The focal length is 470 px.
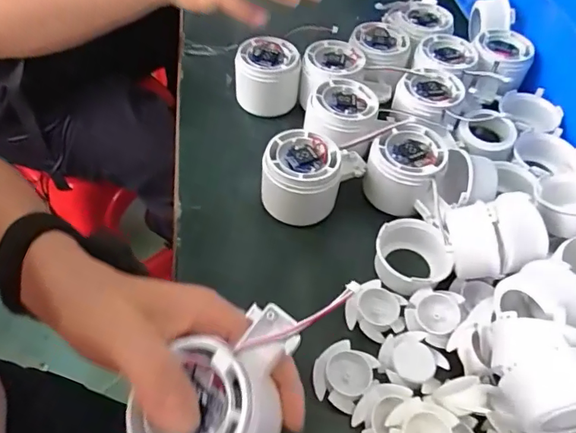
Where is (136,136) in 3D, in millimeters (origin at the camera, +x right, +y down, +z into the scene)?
(-234, -124, 736)

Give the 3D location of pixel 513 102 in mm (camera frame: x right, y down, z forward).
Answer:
(214, -109, 450)

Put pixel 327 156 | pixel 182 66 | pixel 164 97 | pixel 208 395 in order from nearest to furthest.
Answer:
pixel 208 395 → pixel 327 156 → pixel 182 66 → pixel 164 97

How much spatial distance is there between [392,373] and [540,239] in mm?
123

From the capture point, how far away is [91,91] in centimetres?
71.4

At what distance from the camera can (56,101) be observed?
0.727 m

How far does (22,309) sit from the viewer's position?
28.3 cm

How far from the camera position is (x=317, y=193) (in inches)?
13.16

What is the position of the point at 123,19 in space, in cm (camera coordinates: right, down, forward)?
(-16.2, -19.3, 46.6)

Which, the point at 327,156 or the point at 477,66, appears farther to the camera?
the point at 477,66

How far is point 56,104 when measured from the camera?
73.0 centimetres

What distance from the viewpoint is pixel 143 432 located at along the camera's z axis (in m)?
0.198

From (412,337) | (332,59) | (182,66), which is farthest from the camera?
(182,66)

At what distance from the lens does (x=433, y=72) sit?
418mm

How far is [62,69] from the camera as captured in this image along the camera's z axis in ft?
2.308

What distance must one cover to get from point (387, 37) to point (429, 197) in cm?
17.6

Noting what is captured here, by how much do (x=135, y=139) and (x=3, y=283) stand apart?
1.608 feet

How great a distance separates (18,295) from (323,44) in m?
0.318

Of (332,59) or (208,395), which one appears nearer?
(208,395)

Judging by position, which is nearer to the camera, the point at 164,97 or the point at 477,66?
the point at 477,66

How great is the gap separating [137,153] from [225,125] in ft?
1.103

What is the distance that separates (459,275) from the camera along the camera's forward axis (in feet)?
1.078

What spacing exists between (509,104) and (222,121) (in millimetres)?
276
